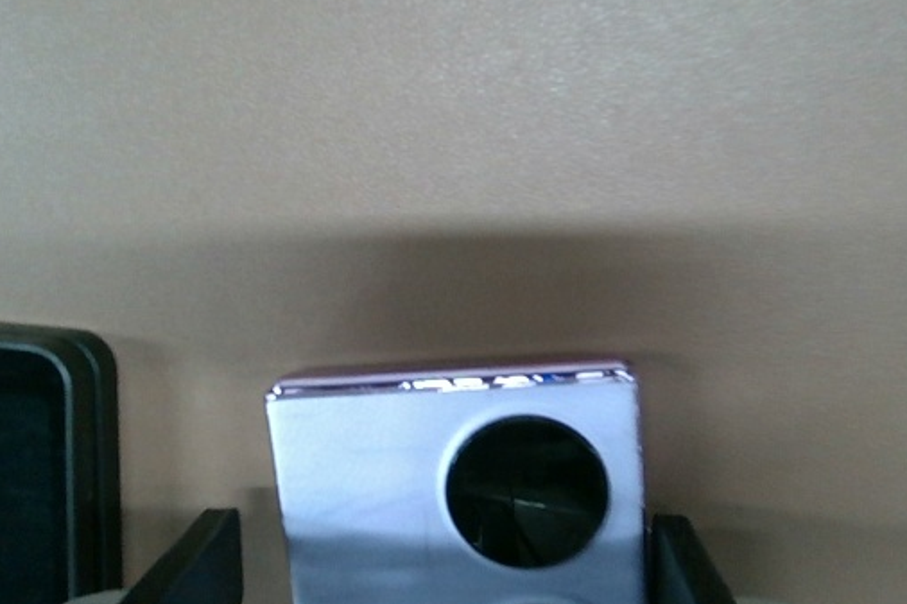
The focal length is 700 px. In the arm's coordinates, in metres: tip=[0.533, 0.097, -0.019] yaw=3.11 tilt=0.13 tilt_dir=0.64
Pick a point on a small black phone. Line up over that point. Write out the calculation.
Small black phone: pixel (13, 402)
Going straight down, the gripper lands at: (447, 528)
Offset right in the picture ≈ -0.088 m
Offset up in the picture ≈ 0.037 m
Picture right, in the arm's axes = (cos(yaw), sin(yaw)) = (cos(3.11), sin(3.11)) = (-1.000, 0.032)
Picture up, in the arm's axes = (-sin(yaw), cos(yaw)) = (-0.032, -1.000)
Move = offset right · picture right + offset up · picture up = -0.088 · (-1.000, 0.032) + 0.037 · (-0.032, -1.000) = (0.087, -0.040) m
Target = tip + move = (0.533, 0.097) + (0.087, -0.040) = (0.620, 0.057) m
Length of the move = √(0.087² + (-0.040)²) = 0.096 m
Lined up to begin with (within 0.02 m)? 0.096 ≥ 0.02, so no
